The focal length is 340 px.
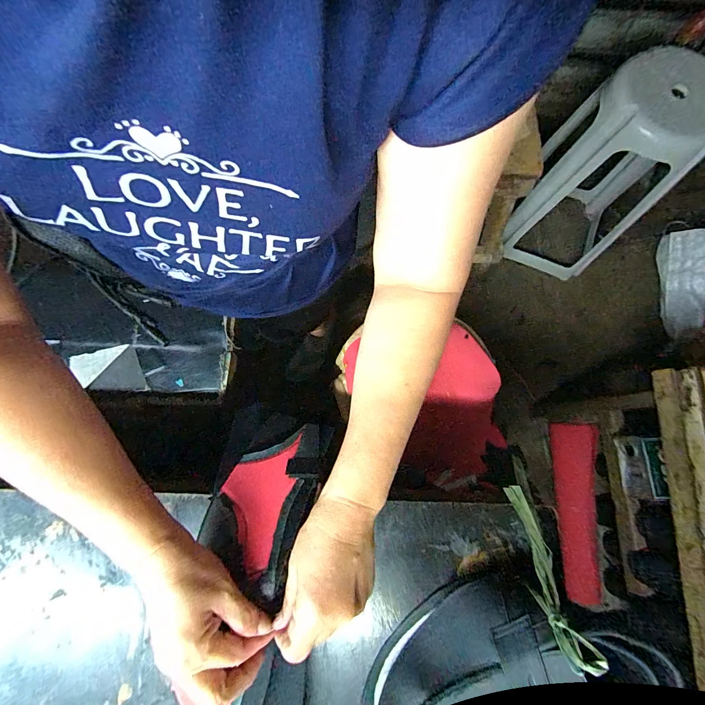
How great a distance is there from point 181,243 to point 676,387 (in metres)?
0.988

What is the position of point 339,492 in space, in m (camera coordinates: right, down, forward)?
(-0.011, 0.114, 0.275)

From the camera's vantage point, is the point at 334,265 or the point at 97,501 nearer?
the point at 97,501

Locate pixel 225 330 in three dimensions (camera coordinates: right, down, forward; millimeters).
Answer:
(-250, -43, 669)

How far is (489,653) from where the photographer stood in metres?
0.323

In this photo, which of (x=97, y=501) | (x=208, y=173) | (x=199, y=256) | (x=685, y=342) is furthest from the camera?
(x=685, y=342)

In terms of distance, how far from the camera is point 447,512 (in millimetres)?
406

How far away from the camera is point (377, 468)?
0.279 meters

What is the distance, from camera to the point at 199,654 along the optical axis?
0.240m

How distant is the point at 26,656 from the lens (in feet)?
1.216

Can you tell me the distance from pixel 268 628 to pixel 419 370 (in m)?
0.247

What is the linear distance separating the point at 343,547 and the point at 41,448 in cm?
22.8

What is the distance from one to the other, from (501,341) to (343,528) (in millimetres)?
1130

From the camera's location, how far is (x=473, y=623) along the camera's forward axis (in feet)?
1.138

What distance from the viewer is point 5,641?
0.371m

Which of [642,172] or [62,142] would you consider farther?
[642,172]

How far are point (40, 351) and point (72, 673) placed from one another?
14.58 inches

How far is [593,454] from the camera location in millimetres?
1022

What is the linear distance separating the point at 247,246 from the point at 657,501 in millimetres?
1066

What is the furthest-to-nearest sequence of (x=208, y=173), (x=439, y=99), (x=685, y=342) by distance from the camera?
(x=685, y=342) → (x=208, y=173) → (x=439, y=99)

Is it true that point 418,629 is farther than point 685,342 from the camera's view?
No

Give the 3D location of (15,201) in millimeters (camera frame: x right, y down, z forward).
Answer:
(-202, -90, 203)

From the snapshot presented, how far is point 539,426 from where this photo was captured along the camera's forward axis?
44.17 inches
